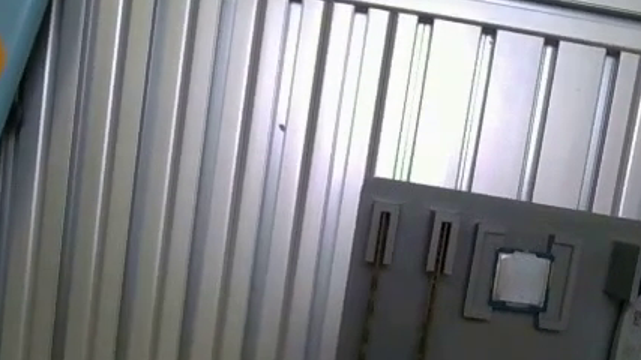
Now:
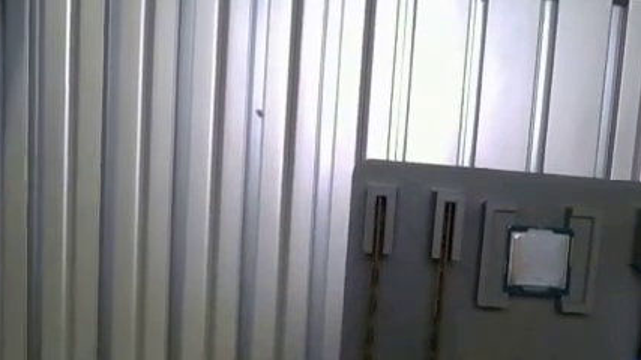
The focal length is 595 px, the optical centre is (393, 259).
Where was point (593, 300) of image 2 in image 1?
[567, 319]
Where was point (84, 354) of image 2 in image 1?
[106, 331]
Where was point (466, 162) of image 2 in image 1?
[464, 185]
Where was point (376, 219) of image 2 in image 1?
[379, 232]
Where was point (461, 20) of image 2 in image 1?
[470, 58]
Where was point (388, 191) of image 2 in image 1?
[391, 208]
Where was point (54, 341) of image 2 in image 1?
[80, 317]
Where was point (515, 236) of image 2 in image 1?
[502, 257]
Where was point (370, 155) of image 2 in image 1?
[378, 173]
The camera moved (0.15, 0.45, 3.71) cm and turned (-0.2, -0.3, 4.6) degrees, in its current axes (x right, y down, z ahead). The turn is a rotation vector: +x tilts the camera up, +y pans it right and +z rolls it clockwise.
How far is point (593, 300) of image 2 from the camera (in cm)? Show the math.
Match in image 1: (567, 319)
Lens distortion: small
Without the rotation = (567, 319) rotated by (0.2, 0.3, -4.6) degrees = (575, 303)
Shift in x = 575 - 593 = -18 px
Pixels from centre = 575 - 393 = 182 px
Depth = (focal length * move right - pixels from centre * move ahead) / shift = (595 * 0.15 - 182 * 3.71) / (-18) = (89.25 - 675.22) / (-18) = -585.97 / (-18) = 32.6 cm
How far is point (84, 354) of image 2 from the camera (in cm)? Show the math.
Match in image 1: (106, 331)
Lens distortion: small
Without the rotation = (106, 331) rotated by (0.2, 0.3, -4.6) degrees = (117, 351)
Shift in x = 117 - 84 = 33 px
Pixels from centre = 117 - 393 = -276 px
Depth = (focal length * move right - pixels from centre * move ahead) / shift = (595 * 0.15 - (-276) * 3.71) / 33 = (89.25 - (-1023.96)) / 33 = 1113.21 / 33 = 33.7 cm
